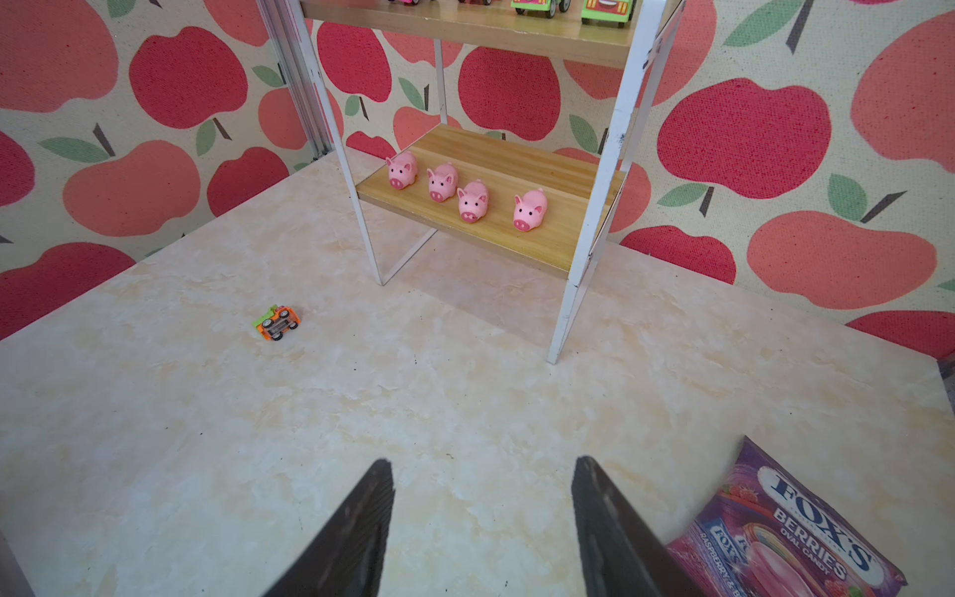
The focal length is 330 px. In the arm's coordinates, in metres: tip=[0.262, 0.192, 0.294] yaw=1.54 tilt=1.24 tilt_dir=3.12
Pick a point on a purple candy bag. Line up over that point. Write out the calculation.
Purple candy bag: at (785, 521)
Going straight down, the gripper lands at: (482, 582)
Gap right in the picture ≈ 0.272 m
Gap up in the picture ≈ 0.033 m
Picture right, in the arm's axes = (cos(yaw), sin(yaw)) = (cos(1.54), sin(1.54)) = (0.031, 1.000)
Picture up, in the arm's axes = (-sin(yaw), cos(yaw)) = (-1.000, 0.031)
Move = gap right · picture right + gap up · picture up = 0.272 · (0.031, 1.000) + 0.033 · (-1.000, 0.031) = (-0.025, 0.273) m
New position = tip + move = (0.262, 0.192) + (-0.025, 0.273) = (0.237, 0.465) m
Distance to move = √((-0.025)² + 0.273²) = 0.274 m
Lined up before moving (within 0.02 m)? 0.274 ≥ 0.02, so no
